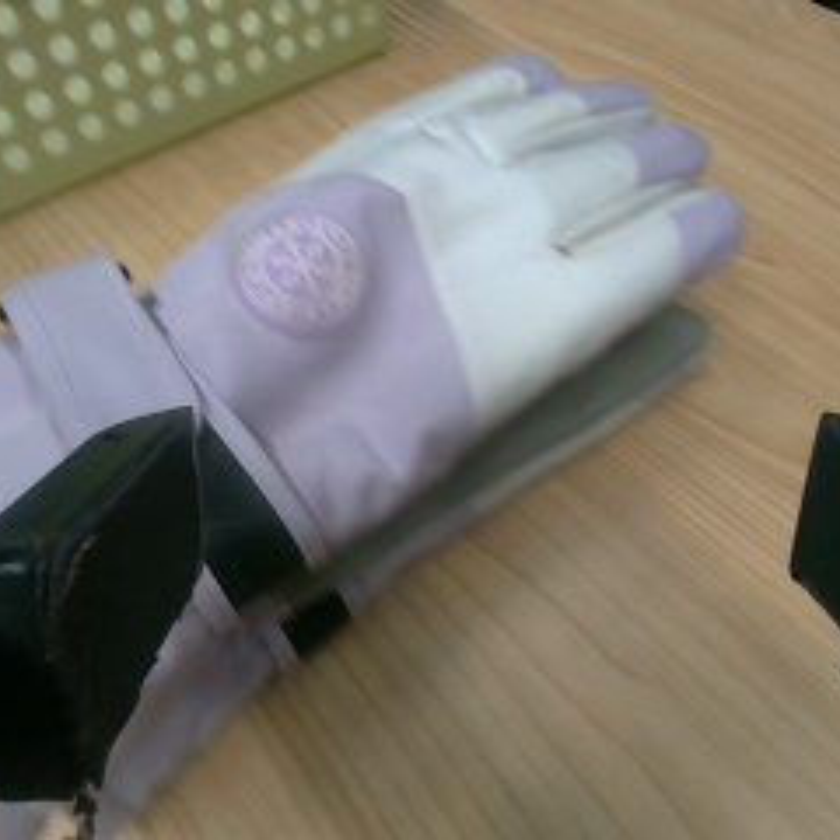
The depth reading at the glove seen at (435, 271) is 17.8 cm.
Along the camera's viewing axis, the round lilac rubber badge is 16.4 cm out.
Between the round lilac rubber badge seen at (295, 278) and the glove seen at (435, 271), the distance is 3.4 cm.
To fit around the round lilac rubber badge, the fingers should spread 2.7 cm.
